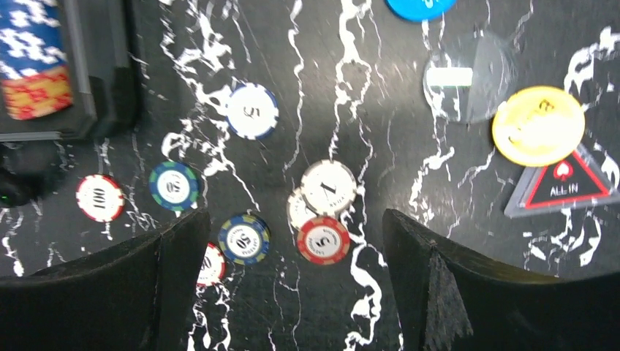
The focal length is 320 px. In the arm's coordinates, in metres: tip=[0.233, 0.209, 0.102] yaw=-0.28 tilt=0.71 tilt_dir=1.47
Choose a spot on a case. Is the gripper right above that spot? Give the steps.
Case: pixel (110, 88)
Where the gripper would land: (315, 183)
Error right in the image ~ -0.131 m
Error up in the image ~ 0.066 m
Image right, in the arm's axes = (cos(yaw), sin(yaw)) = (cos(-0.28), sin(-0.28)) = (0.961, -0.276)
Image up, in the arm's axes = (-sin(yaw), cos(yaw)) = (0.276, 0.961)
Move = error right * image right + error up * image up = -0.131 * (0.961, -0.276) + 0.066 * (0.276, 0.961) = (-0.108, 0.100) m
Target = tip + move = (0.233, 0.209) + (-0.108, 0.100) = (0.125, 0.309) m
Distance to move = sqrt((-0.108)**2 + 0.100**2) = 0.147 m
Lined up (within 0.02 m)? 0.147 >= 0.02, so no
